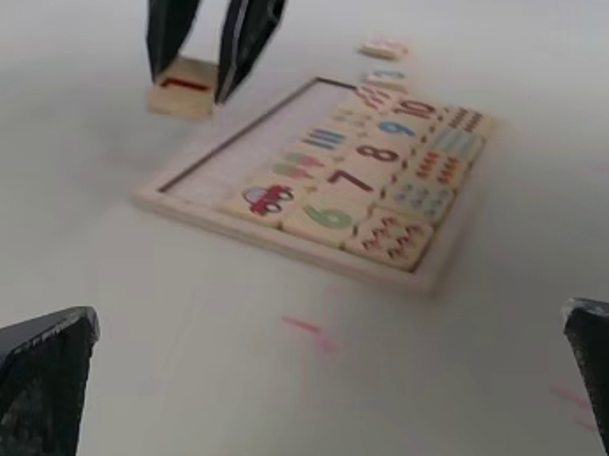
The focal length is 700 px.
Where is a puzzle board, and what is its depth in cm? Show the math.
Location: (356, 180)
Edge pixels: (214, 139), (471, 209)
Size in the image = √((471 − 214)² + (209 − 139)²) = 266 px
Actual size ≈ 12.6 cm
Distance = focal length × actual size ÷ size in the image = 700 × 12.6 ÷ 266 = 33.2 cm
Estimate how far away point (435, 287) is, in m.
0.25
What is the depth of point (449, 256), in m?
0.27
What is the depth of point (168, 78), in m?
0.29
